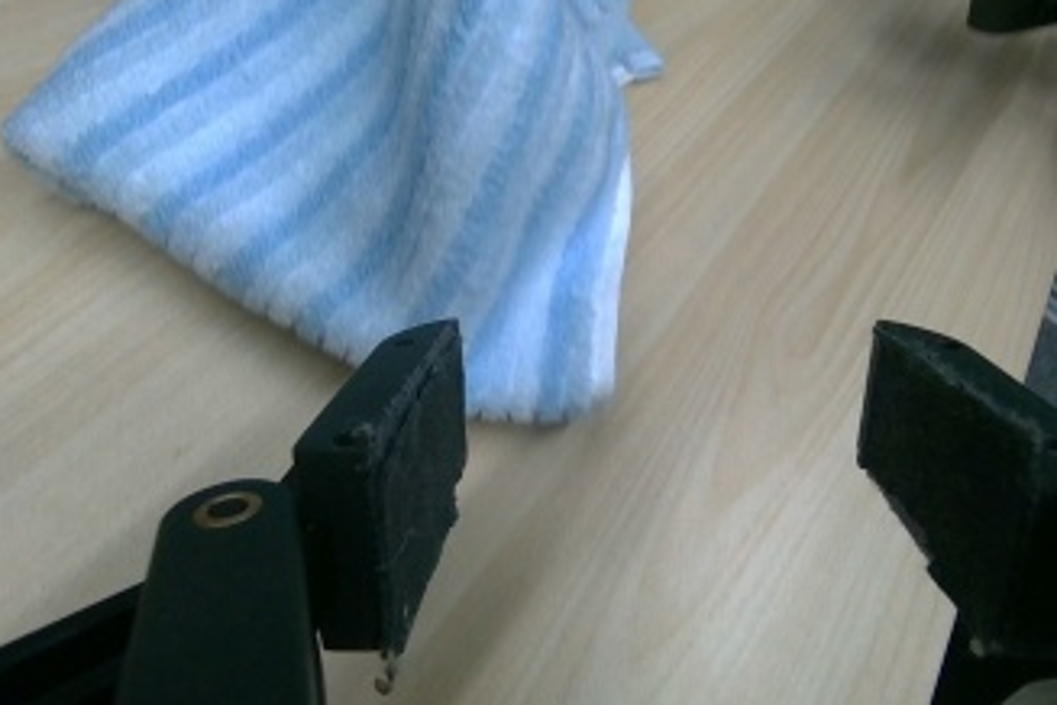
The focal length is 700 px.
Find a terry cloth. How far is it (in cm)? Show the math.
Location: (331, 108)
Edge pixels: (50, 179), (628, 179)
Size in pixels = 628 − 50 = 578 px
True size ≈ 13.0 cm
Distance from the camera = focal length × true size ÷ size in pixels = 700 × 13.0 ÷ 578 = 15.7 cm
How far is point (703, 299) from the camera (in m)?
0.205
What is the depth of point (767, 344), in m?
0.205
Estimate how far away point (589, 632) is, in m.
0.151
